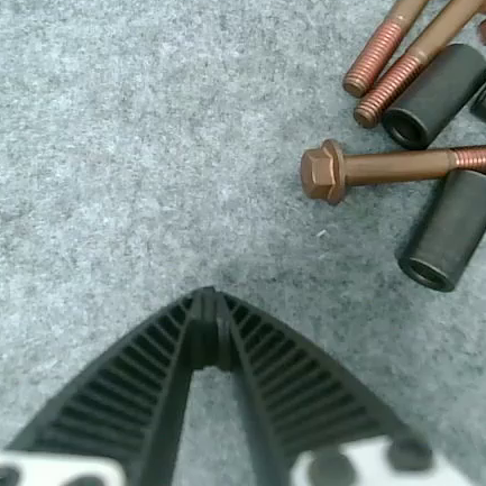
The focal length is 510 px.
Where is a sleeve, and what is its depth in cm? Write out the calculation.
Position in the image: (450, 229)
Opposite edges: (420, 283), (480, 174)
Span in the image = √((480 − 420)² + (283 − 174)²) = 124 px
Physical span ≈ 3.7 cm
Depth = focal length × physical span / span in the image = 510 × 3.7 / 124 = 15.2 cm
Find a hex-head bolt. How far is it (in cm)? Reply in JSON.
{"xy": [411, 164], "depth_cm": 15.8}
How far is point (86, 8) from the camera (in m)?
0.183
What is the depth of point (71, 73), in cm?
17.5
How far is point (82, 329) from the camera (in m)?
0.151
